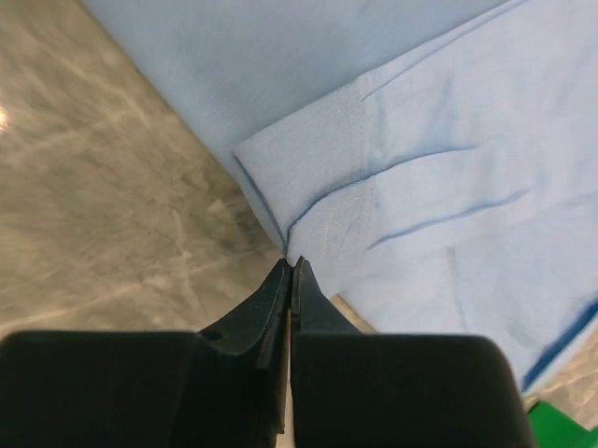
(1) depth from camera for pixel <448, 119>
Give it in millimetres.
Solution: It's about 197 mm away.
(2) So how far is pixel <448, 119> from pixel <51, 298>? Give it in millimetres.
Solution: About 211 mm, straight-line.
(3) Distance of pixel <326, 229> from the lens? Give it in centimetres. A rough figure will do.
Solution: The depth is 19 cm.
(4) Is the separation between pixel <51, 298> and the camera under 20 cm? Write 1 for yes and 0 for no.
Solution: 1
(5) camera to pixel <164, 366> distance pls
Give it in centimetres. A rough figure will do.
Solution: Maybe 3 cm.
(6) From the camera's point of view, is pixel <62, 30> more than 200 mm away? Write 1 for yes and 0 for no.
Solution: 0
